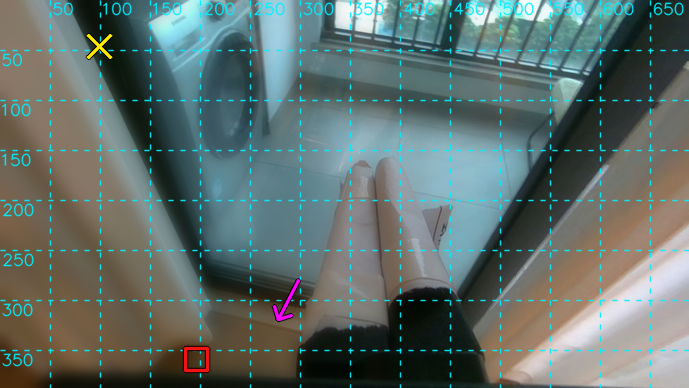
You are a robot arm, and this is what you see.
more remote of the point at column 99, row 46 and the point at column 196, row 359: the point at column 196, row 359
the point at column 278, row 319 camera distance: 123.7 centimeters
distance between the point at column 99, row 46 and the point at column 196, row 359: 94.6 centimeters
